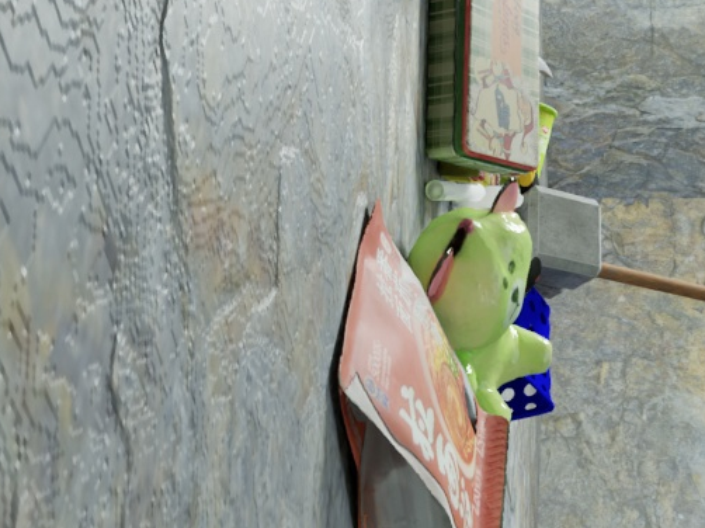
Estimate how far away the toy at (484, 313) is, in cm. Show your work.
Endpoints: (461, 207), (507, 419)
Physical span ≈ 16.6 cm
Span in the image = √((507 − 461)² + (419 − 207)²) = 217 px
Focal length ≈ 1290 px
Depth = focal length × physical span ÷ span in the image = 1290 × 16.6 ÷ 217 = 98.7 cm
